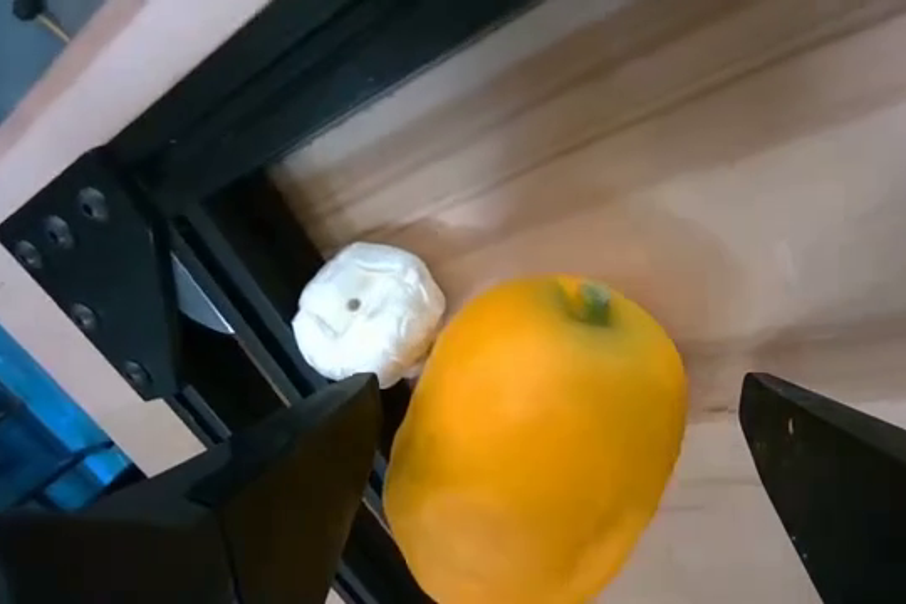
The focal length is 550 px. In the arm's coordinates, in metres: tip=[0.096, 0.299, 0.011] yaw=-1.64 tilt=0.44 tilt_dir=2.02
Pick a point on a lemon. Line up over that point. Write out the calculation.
Lemon: at (539, 440)
Where the gripper would land: (567, 401)
Offset right in the picture: about 0.002 m
Offset up in the picture: about 0.012 m (measured in the arm's xy plane; from this camera angle, the point appears below the landing spot)
Picture right, in the arm's axes = (cos(yaw), sin(yaw)) = (cos(-1.64), sin(-1.64)) = (-0.069, -0.998)
Picture up, in the arm's axes = (-sin(yaw), cos(yaw)) = (0.998, -0.069)
Move = offset right * picture right + offset up * picture up = 0.002 * (-0.069, -0.998) + 0.012 * (0.998, -0.069) = (0.012, -0.003) m
Target = tip + move = (0.096, 0.299) + (0.012, -0.003) = (0.108, 0.296) m
Distance to move = sqrt(0.012^2 + (-0.003)^2) = 0.012 m
Lined up already (within 0.02 m)? 0.012 < 0.02, so yes
